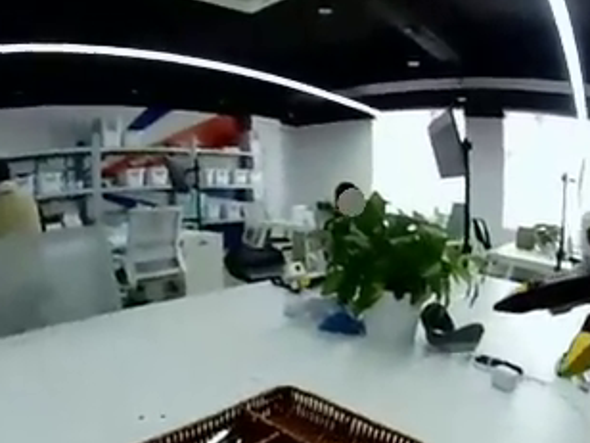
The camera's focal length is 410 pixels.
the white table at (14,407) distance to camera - 50.7 cm
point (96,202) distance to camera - 486.0 cm
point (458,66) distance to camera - 443.5 cm
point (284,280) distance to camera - 139.3 cm
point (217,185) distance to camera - 578.9 cm
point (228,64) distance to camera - 417.7 cm
